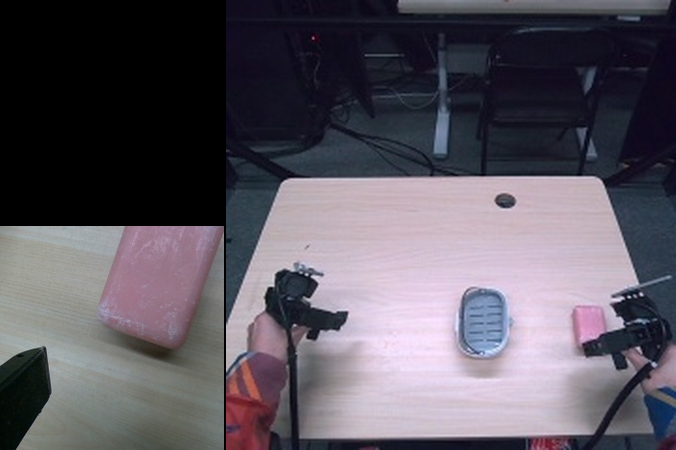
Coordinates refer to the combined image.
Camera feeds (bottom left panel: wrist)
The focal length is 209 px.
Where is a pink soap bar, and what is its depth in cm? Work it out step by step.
Pixel: (161, 280)
Endpoints: (114, 258), (202, 290)
Size in the image = √((202 - 114)² + (290 - 258)²) = 94 px
True size ≈ 5.0 cm
Depth = focal length · true size / size in the image = 209 · 5.0 / 94 = 11.1 cm
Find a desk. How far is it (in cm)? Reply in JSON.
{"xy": [74, 394], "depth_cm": 15.2}
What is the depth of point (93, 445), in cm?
15.0
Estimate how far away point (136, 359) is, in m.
0.14
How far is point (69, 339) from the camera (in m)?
0.15
